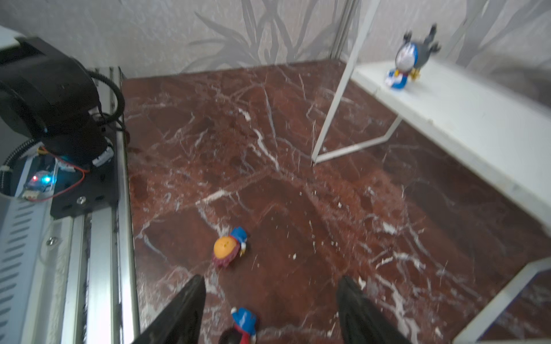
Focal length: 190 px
Does the gap between the lens and point x=323, y=130 exceed 50cm?
=> nope
What's the range from the camera to point x=172, y=206? I need it in centimeters.
=> about 28.0cm
Find the distance between point x=381, y=319 and point x=70, y=49. I need it in centimeters.
=> about 70.2cm
